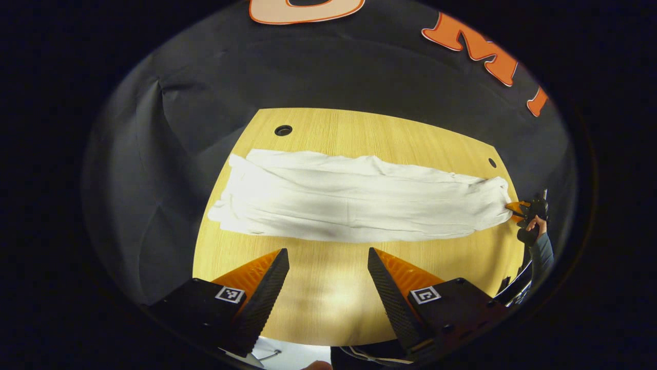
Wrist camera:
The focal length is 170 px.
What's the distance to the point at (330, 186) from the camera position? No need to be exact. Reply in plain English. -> Measured from the camera, the point at (330, 186) is 301 mm away.
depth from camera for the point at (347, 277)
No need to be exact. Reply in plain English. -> The point at (347, 277) appears at a camera distance of 229 mm.
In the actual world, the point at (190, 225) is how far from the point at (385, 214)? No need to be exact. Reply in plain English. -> The distance of the point at (190, 225) from the point at (385, 214) is about 634 mm.
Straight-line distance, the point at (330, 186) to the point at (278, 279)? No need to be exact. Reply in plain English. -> Going straight from the point at (330, 186) to the point at (278, 279) covers 215 mm.
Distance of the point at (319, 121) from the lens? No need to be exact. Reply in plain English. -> The point at (319, 121) sits 429 mm from the camera.
